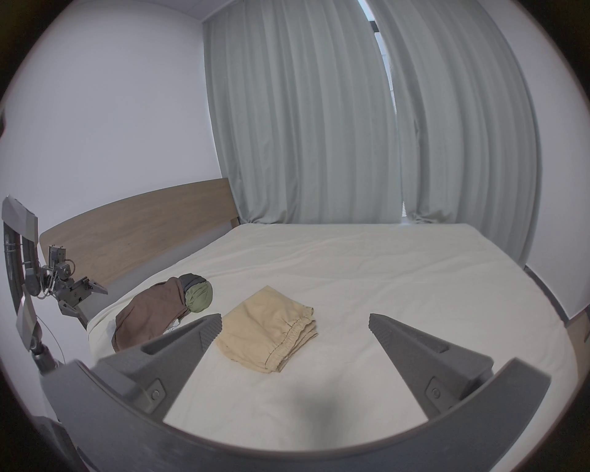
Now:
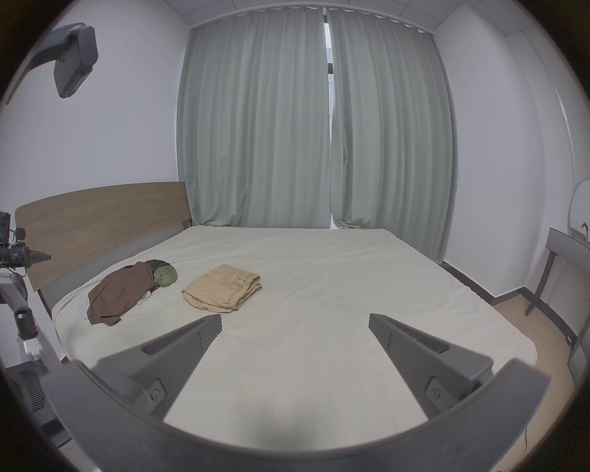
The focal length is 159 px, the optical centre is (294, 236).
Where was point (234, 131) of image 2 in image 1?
[274, 114]
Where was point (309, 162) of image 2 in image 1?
[371, 139]
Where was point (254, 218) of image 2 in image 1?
[308, 212]
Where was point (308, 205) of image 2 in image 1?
[374, 193]
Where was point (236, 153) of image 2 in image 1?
[279, 139]
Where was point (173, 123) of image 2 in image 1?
[206, 118]
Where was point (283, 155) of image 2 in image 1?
[337, 133]
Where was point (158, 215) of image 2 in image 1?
[200, 217]
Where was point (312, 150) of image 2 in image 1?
[373, 123]
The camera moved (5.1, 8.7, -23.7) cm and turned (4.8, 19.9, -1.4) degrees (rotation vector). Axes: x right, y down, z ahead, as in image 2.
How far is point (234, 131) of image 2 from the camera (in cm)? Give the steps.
Match in image 1: (274, 114)
Lens distortion: too large to triangulate
Depth by eye ~ 124.2 cm
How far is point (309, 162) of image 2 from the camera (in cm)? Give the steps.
Match in image 1: (371, 139)
Lens distortion: too large to triangulate
Depth by eye ~ 130.1 cm
